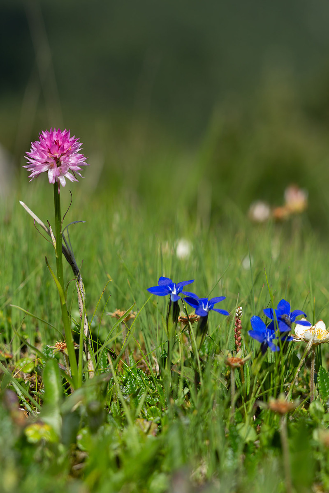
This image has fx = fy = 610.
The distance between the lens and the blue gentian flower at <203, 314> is 230 millimeters.
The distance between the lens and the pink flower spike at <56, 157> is 233 millimeters.
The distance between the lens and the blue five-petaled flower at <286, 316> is 245 millimeters.
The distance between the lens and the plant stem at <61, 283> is 242 millimeters.
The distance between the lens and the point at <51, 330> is 319 millimeters.
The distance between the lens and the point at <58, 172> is 232 millimeters.
